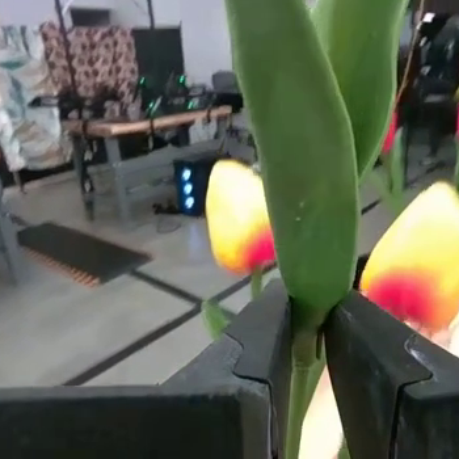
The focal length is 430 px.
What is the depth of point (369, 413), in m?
0.07
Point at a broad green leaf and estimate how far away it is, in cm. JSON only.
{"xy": [282, 67], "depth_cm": 7.1}
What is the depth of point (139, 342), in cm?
203.0
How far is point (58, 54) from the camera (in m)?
4.21
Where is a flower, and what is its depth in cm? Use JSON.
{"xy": [419, 266], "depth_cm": 12.4}
